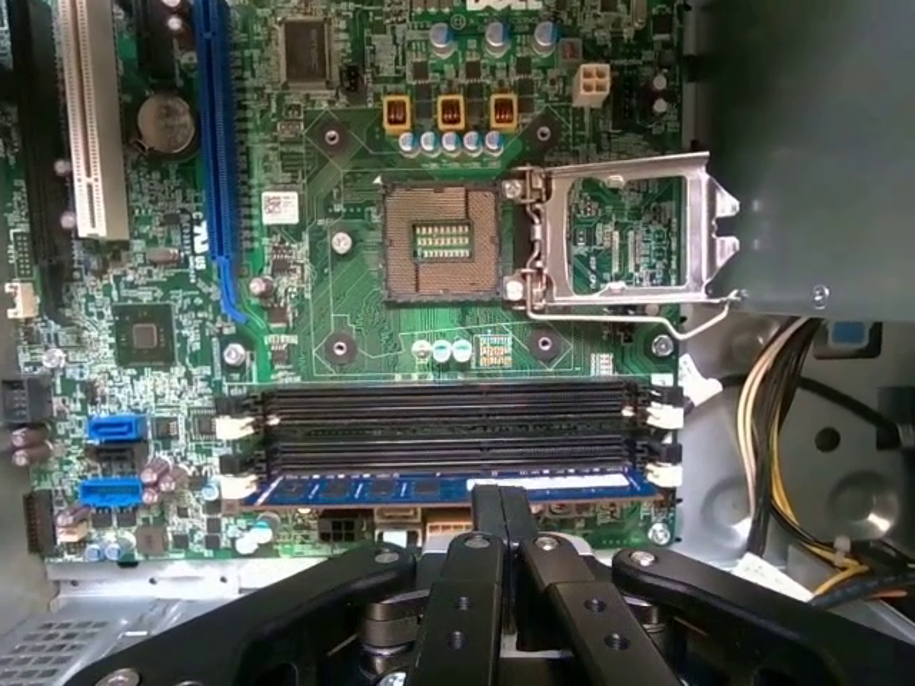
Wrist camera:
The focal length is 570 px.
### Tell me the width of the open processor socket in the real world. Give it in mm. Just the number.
40

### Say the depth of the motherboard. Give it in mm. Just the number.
206

